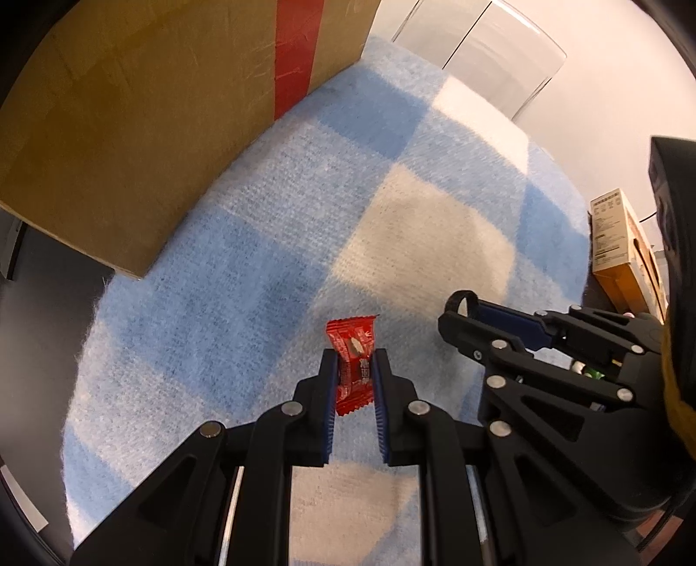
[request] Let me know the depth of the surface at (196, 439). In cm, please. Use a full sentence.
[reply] From the lens, the surface at (196, 439) is about 5.9 cm away.
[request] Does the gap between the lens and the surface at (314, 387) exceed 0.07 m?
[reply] Yes
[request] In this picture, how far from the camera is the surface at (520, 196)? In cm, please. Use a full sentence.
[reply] The camera is separated from the surface at (520, 196) by 22.1 cm.
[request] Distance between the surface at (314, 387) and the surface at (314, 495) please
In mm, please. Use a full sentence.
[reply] A straight line from the surface at (314, 387) to the surface at (314, 495) would be 109 mm long.
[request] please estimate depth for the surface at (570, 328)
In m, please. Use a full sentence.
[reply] Measured from the camera, the surface at (570, 328) is 0.106 m away.
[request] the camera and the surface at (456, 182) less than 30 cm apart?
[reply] Yes
